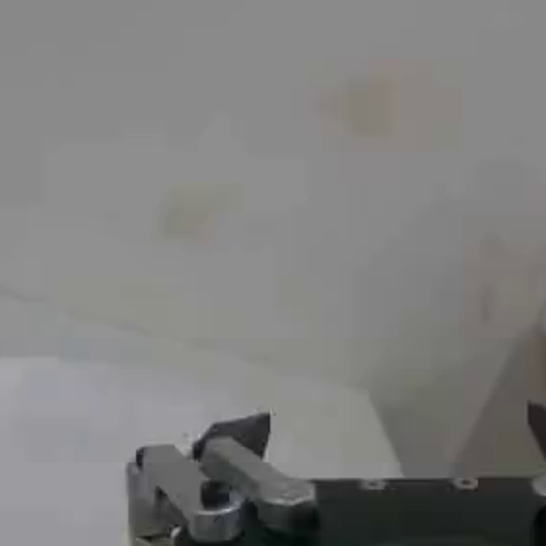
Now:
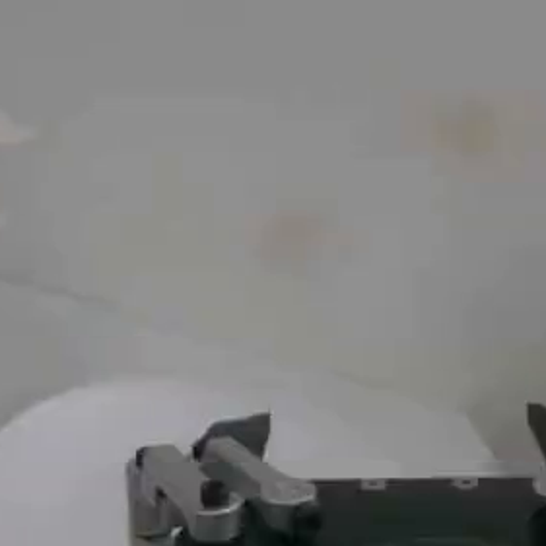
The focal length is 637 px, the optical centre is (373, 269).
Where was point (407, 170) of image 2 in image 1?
[295, 148]
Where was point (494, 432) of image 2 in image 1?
[388, 408]
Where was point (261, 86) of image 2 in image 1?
[143, 63]
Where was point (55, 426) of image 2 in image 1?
out of view
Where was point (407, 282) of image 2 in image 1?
[298, 261]
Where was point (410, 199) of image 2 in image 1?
[299, 177]
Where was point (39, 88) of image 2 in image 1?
out of view
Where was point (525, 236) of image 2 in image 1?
[415, 214]
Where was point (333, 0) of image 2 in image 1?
out of view
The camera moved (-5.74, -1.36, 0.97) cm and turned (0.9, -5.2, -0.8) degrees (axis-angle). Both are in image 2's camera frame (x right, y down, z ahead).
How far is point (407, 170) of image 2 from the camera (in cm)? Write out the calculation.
In image 1: (295, 148)
Lens distortion: small
Corrected for the turn = (295, 148) rotated by (-0.9, 5.2, 0.8) degrees = (355, 158)
Disparity in x = 355 - 407 = -52 px
Pixels from centre = 355 - 373 = -18 px
Depth = (focal length * move right - pixels from centre * move ahead) / disparity = (637 * (-5.74) - (-18) * 0.97) / (-52) = (-3656.38 - (-17.46)) / (-52) = -3638.92 / (-52) = 70.0 cm
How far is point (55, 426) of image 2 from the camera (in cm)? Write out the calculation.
In image 1: out of view, so can't triangulate
Depth by eye: about 40.6 cm
